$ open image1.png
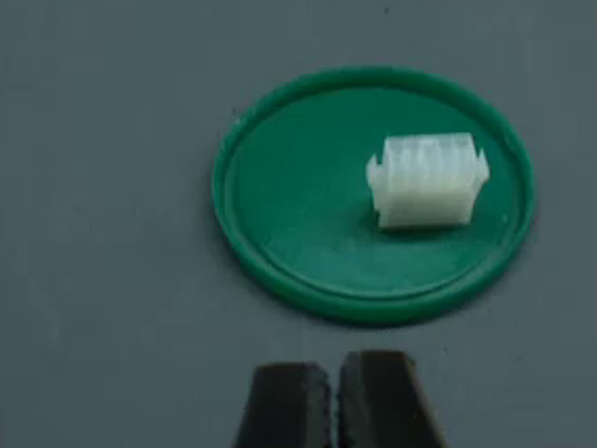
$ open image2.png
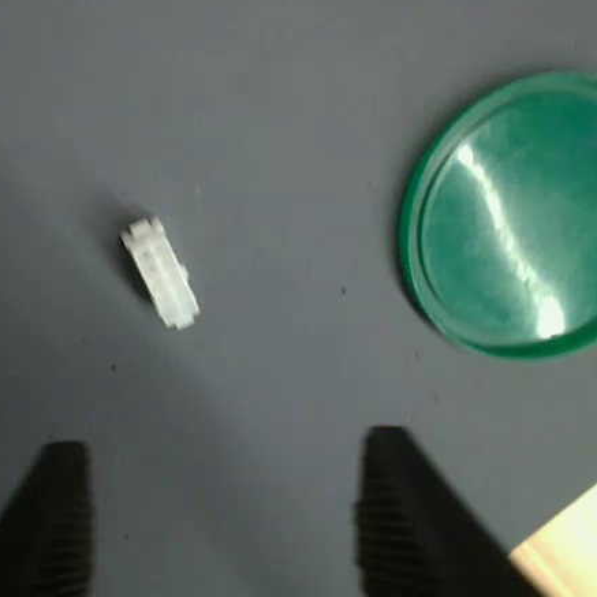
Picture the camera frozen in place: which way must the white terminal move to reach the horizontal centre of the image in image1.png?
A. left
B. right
A
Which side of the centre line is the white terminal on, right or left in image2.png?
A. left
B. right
A
